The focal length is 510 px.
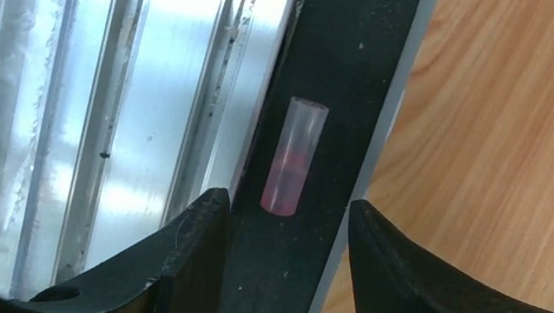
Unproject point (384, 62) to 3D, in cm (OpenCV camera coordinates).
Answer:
(3.5, -3.1, 16.6)

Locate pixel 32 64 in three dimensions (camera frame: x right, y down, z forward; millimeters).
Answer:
(-70, -27, 147)

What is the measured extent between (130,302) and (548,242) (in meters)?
0.14

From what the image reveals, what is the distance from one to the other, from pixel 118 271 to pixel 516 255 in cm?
13.1

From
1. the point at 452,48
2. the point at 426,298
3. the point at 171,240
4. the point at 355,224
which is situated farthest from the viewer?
the point at 452,48

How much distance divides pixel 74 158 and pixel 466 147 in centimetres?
12.0

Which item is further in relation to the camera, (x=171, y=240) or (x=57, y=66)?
(x=57, y=66)

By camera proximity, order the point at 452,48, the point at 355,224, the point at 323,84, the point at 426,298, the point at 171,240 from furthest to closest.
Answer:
the point at 323,84, the point at 452,48, the point at 355,224, the point at 171,240, the point at 426,298

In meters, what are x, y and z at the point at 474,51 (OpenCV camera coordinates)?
(0.058, -0.031, 0.147)

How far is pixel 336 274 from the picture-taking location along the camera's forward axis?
0.17 metres

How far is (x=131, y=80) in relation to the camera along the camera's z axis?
0.15 meters

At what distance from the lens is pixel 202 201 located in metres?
0.13

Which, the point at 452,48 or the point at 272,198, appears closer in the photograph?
the point at 452,48

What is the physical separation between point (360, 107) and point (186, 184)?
6.2cm

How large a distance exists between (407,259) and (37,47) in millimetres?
117

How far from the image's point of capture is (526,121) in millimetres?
153

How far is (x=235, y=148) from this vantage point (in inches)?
6.17

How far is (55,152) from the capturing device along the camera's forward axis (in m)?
0.15

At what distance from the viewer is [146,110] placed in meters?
0.15

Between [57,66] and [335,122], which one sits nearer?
[57,66]

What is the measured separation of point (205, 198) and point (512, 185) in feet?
0.31

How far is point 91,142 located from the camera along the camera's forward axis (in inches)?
6.11

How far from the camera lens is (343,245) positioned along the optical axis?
16.6 cm
